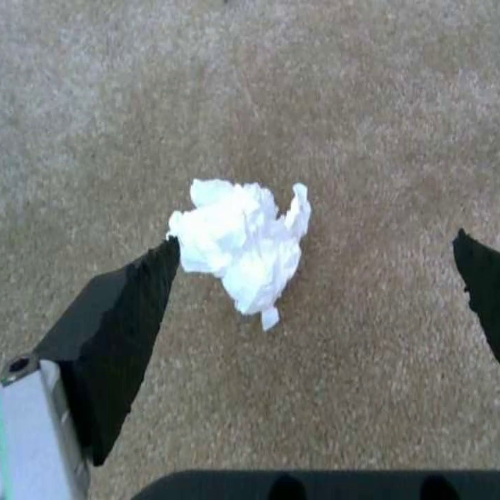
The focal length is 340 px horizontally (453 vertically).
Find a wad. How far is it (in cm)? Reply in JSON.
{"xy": [242, 244], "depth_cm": 15.6}
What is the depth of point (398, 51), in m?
0.264
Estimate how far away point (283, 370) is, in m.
0.183
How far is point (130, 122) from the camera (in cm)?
24.7
